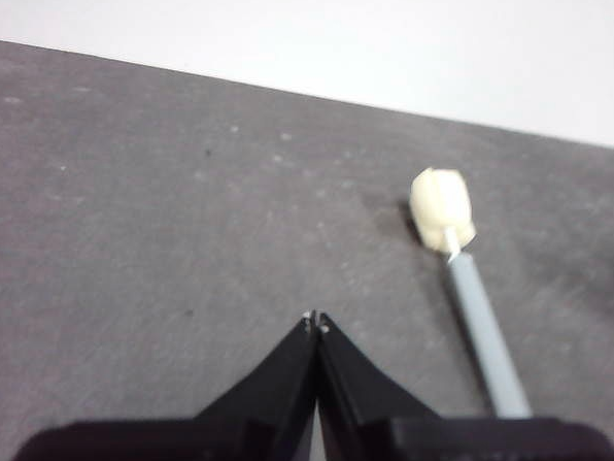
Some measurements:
Measure the straight-line distance from the spot at (296, 247) to the cup brush at (463, 271). A rough figure will do. Say it as you would aloud.

Fourteen centimetres

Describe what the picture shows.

A brush-like tool with a pale head and a grey handle lies on a dark, speckled surface in front of a white background, with a dark gripper at the bottom edge.

How far does the camera sit from the cup brush at (463, 271)? A rough figure will do. Say it as you would aloud.

Thirty-seven centimetres

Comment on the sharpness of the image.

Somewhat blurry and grainy.

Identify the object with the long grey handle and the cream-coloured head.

It looks like a brush with a sponge-like head, such as a cup or bottle brush.

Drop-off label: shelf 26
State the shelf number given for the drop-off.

The drop-off is shelf 26.

